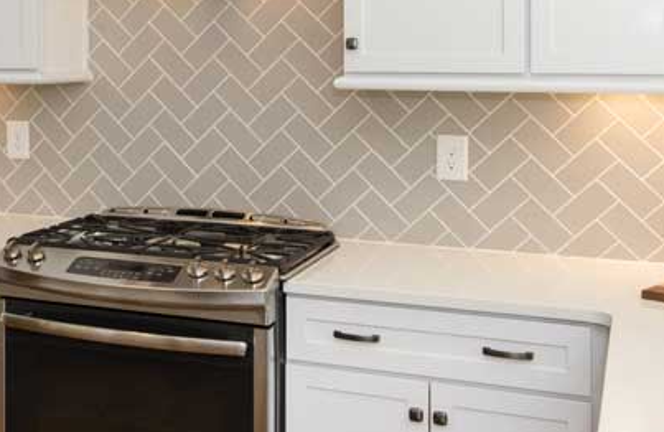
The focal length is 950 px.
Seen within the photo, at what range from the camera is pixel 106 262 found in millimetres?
2395

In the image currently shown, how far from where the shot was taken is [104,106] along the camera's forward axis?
10.0 feet

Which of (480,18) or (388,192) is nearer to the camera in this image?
(480,18)

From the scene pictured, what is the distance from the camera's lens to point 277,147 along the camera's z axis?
2.85 meters

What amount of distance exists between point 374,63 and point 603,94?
0.64 m

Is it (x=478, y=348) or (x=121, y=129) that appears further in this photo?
(x=121, y=129)

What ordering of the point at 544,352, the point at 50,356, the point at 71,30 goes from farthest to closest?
the point at 71,30
the point at 50,356
the point at 544,352

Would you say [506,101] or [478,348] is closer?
[478,348]

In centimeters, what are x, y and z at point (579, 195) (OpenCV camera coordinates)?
(67, -6, 255)

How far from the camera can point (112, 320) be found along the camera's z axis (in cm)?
236

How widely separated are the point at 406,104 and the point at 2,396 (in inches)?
53.1

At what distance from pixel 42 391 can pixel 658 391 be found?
5.37 feet

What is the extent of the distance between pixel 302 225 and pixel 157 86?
25.7 inches

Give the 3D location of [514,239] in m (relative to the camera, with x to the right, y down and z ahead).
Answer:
(0.51, 0.07, 2.63)

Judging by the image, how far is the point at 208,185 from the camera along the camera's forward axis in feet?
9.65

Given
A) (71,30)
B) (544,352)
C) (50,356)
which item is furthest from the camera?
(71,30)

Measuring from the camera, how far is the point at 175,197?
298cm

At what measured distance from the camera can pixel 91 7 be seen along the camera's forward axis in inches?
119

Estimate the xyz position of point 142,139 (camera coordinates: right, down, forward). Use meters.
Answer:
(-0.60, -0.24, 3.01)

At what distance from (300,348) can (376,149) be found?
72 centimetres

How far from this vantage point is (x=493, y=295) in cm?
214

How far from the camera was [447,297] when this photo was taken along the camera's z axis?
2138mm

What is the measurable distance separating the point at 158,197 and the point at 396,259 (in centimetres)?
87
